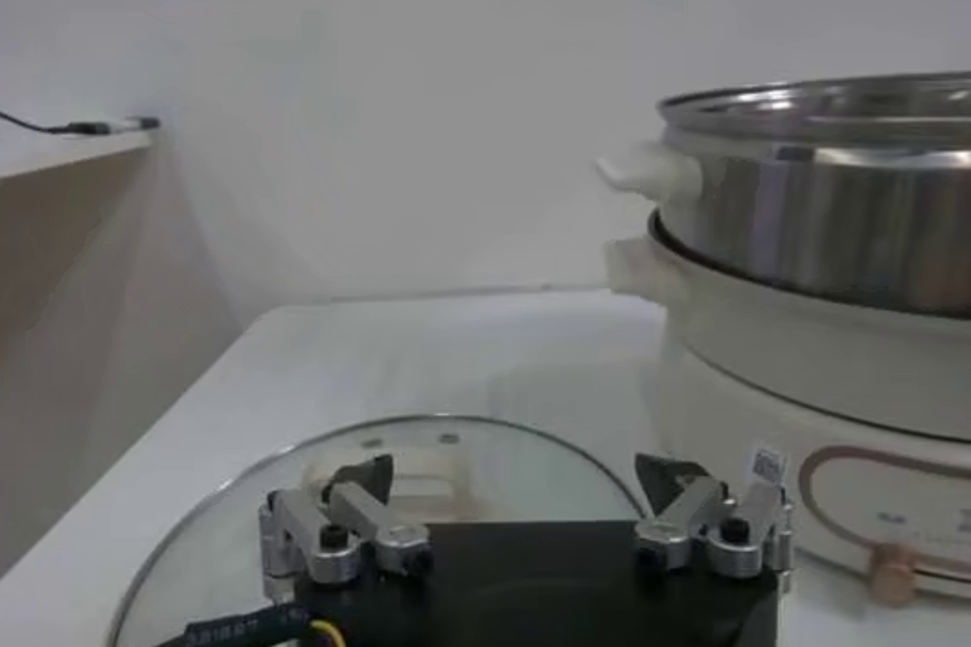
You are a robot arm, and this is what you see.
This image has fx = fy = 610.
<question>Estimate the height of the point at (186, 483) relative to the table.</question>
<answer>Around 0 millimeters</answer>
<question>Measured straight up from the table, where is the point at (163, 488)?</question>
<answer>Around 0 millimeters</answer>
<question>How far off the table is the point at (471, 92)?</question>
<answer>Around 218 millimeters</answer>
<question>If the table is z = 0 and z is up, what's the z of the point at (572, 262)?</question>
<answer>Around 29 millimeters</answer>
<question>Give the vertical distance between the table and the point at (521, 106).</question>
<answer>Around 201 millimeters</answer>
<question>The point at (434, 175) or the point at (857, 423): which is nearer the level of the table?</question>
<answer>The point at (857, 423)</answer>
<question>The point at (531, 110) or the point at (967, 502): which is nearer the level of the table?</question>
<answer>The point at (967, 502)</answer>
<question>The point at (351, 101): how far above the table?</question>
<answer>Around 218 millimeters</answer>
